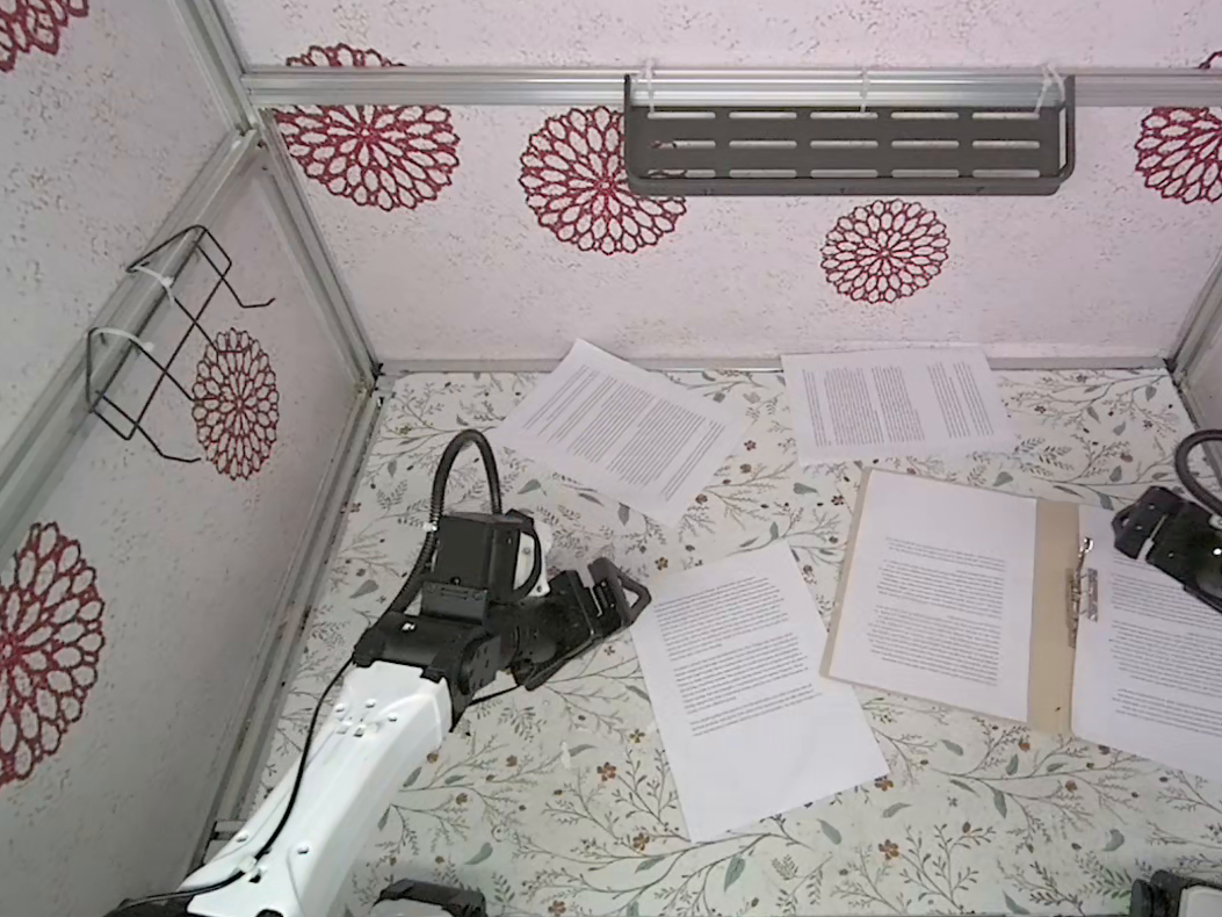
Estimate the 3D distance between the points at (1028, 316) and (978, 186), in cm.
32.8
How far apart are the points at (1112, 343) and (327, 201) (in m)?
1.084
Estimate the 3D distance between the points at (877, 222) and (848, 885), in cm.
76.9
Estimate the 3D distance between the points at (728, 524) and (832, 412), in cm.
23.5
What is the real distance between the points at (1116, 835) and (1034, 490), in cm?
41.7
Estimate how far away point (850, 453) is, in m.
1.143
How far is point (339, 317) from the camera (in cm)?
117.8
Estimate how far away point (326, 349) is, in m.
1.193
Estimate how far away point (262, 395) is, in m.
1.025
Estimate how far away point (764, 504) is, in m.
1.084
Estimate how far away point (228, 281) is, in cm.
87.3
